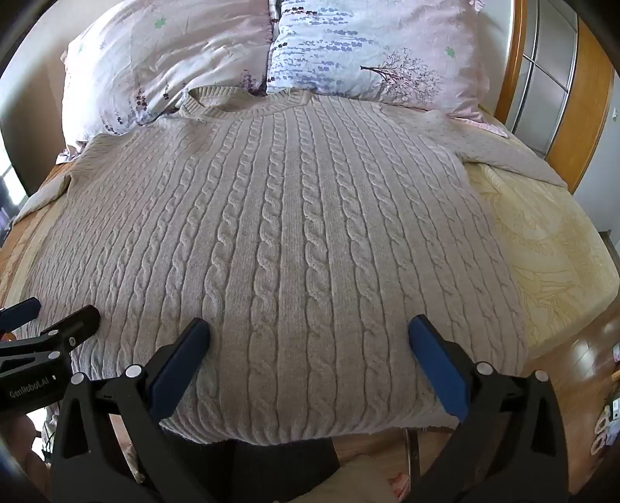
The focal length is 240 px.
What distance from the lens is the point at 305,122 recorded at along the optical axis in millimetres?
255

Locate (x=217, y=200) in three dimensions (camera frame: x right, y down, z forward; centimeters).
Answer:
(-6.7, -3.8, 16.2)

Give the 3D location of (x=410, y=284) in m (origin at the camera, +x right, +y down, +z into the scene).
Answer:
(0.054, 0.017, 0.118)

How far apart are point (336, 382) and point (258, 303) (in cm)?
5.2

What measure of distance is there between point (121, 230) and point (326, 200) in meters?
0.163

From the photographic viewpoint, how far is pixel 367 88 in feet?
1.022

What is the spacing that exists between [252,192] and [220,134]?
142 mm

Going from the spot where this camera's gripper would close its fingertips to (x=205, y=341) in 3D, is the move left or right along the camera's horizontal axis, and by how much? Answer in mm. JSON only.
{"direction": "left", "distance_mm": 47}

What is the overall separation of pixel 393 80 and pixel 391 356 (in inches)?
15.41

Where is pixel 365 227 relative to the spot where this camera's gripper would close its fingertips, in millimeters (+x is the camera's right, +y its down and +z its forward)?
(33, -52, 14)

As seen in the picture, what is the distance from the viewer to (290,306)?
0.364 feet

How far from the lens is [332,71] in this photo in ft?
0.963

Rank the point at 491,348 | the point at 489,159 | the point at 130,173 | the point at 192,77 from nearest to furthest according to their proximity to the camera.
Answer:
the point at 491,348, the point at 130,173, the point at 489,159, the point at 192,77

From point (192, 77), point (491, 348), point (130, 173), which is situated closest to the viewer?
point (491, 348)

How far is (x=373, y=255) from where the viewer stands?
0.426 feet

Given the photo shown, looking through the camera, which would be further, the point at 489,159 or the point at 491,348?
the point at 489,159

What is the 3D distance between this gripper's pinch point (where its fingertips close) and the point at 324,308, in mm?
22

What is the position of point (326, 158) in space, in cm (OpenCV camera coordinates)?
(1.5, -8.2, 19.8)

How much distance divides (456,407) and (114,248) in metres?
0.216

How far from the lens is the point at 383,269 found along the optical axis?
0.405 ft

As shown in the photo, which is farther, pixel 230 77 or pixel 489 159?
pixel 230 77

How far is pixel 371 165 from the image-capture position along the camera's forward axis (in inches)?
7.60

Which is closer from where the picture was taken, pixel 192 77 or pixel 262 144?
pixel 262 144

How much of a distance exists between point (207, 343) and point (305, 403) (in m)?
0.051

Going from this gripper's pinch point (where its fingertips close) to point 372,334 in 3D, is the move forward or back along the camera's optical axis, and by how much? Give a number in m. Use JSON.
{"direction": "back", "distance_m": 0.027}

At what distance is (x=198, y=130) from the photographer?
10.20 inches

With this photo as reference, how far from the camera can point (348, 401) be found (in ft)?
0.277
